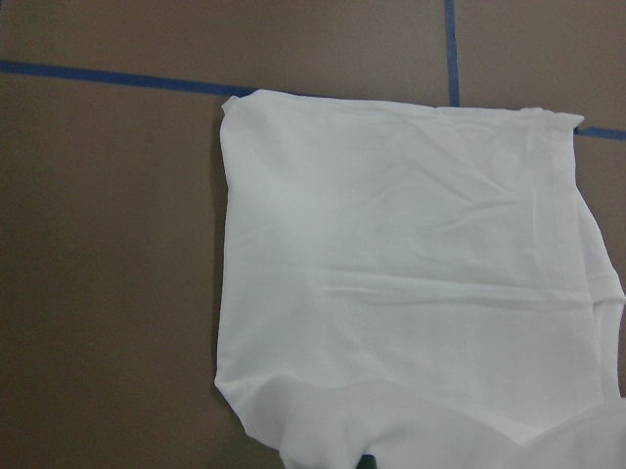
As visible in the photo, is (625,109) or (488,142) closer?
(488,142)

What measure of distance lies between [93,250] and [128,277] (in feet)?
0.110

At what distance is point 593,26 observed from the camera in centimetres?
46.7

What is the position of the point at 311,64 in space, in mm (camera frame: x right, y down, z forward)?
(-2, -152, 400)

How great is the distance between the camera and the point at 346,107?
1.304 feet

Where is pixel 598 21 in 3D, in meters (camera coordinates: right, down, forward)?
(0.295, -0.225, 0.469)

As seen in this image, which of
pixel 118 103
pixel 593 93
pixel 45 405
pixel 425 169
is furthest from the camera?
pixel 593 93

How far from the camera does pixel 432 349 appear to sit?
1.219ft

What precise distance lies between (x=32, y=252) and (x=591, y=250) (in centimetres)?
46.8

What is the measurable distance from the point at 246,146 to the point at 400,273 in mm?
163

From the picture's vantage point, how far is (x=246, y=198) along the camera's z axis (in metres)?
0.359

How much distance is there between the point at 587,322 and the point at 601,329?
1.6 cm

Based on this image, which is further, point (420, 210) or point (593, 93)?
point (593, 93)

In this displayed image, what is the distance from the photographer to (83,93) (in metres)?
0.362

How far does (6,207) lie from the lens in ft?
1.109

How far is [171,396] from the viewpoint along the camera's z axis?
0.334 metres

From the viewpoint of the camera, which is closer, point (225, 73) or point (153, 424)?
point (153, 424)

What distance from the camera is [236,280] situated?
0.349 metres

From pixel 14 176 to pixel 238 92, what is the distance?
184 mm

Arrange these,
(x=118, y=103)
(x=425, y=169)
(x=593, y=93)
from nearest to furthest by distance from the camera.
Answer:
1. (x=118, y=103)
2. (x=425, y=169)
3. (x=593, y=93)

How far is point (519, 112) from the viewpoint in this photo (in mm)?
429

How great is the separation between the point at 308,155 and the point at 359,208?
2.42 inches

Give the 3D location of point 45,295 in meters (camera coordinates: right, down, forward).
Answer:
(-0.196, 0.043, 0.332)
